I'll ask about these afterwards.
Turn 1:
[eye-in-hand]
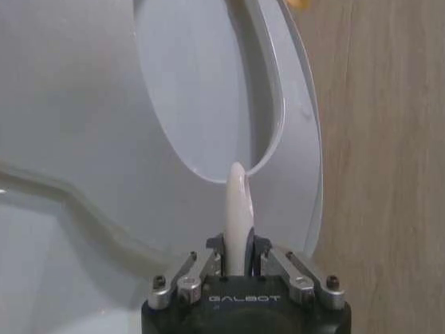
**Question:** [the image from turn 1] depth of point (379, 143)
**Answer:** 0.592 m

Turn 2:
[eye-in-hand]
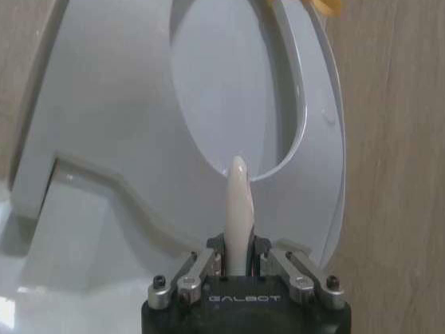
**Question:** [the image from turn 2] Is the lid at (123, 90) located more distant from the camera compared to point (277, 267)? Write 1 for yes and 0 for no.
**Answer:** 1

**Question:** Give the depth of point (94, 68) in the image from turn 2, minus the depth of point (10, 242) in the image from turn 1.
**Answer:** 0.064 m

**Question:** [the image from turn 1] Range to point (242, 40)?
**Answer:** 0.404 m

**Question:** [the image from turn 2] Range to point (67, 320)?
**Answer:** 0.212 m

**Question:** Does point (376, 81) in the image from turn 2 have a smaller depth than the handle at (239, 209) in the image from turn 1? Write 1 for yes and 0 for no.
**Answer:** 0

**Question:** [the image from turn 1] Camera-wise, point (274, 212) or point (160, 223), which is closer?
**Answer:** Point (160, 223)

